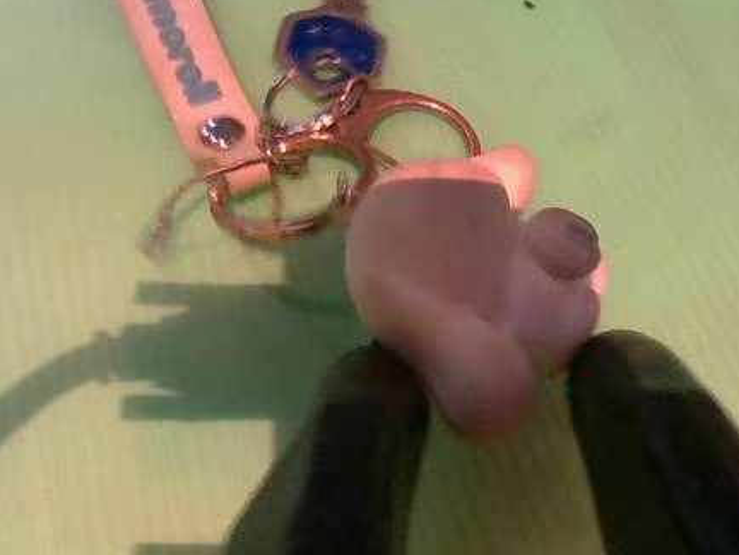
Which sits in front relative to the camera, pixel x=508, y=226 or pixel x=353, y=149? pixel x=508, y=226
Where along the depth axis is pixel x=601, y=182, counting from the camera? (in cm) 14.0 cm
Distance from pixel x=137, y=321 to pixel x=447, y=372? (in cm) 6.3 cm
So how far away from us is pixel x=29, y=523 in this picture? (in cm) 11.4 cm
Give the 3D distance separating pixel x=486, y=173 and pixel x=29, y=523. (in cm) 8.9 cm
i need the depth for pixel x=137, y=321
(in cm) 12.8 cm
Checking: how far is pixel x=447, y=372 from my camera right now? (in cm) 9.0 cm
